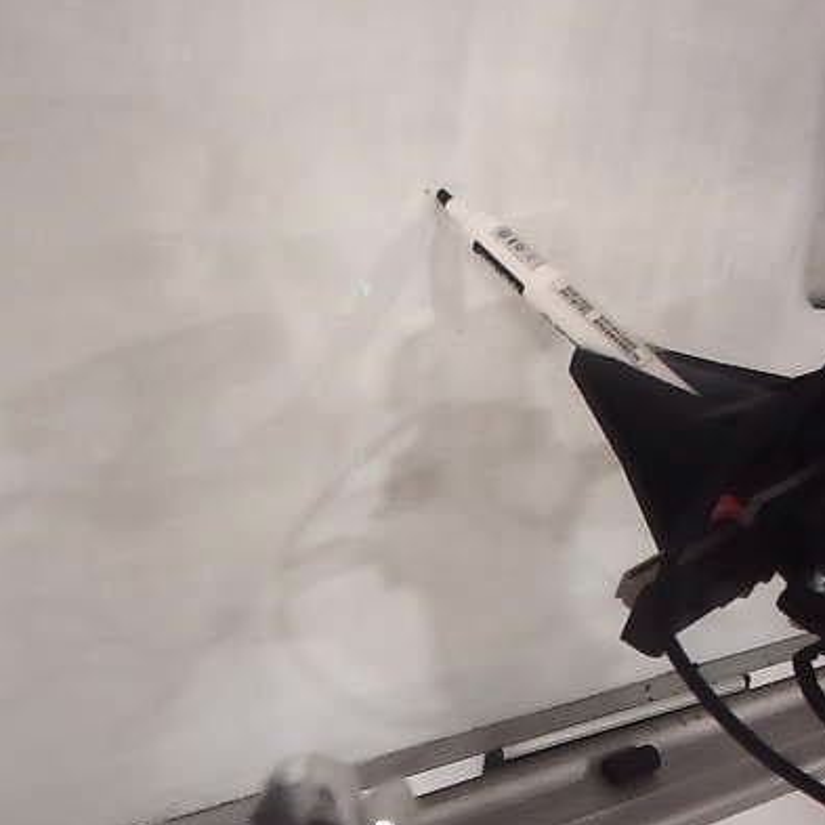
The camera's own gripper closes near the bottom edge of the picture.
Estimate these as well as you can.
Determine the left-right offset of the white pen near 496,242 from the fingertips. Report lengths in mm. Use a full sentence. To be in line with the white pen near 496,242, the fingertips should slide 54 millimeters to the right.
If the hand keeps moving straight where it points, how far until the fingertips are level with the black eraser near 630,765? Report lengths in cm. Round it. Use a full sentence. The along-axis distance from the fingertips to the black eraser near 630,765 works out to 25 centimeters.
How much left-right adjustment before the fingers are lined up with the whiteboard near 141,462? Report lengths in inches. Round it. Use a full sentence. Measured left/right from the fingertips, the whiteboard near 141,462 sits 3 inches to the left.
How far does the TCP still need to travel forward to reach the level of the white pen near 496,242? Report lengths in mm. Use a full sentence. Depth-wise, along the approach, the white pen near 496,242 lies in front of the fingers by 212 millimeters.
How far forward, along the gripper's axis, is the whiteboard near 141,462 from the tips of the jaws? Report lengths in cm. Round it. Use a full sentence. Along the gripper's pointing direction, the whiteboard near 141,462 lies ahead of the fingertips by 16 centimeters.
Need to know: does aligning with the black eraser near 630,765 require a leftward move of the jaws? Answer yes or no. No
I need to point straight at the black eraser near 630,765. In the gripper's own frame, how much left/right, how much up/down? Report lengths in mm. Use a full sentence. The in-plane displacement from the gripper axis to the black eraser near 630,765 amounts to 150 millimeters to the right and 240 millimeters down.
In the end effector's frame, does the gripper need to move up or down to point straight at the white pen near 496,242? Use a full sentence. For pointing at the white pen near 496,242, the required vertical shift in the gripper's frame is up.
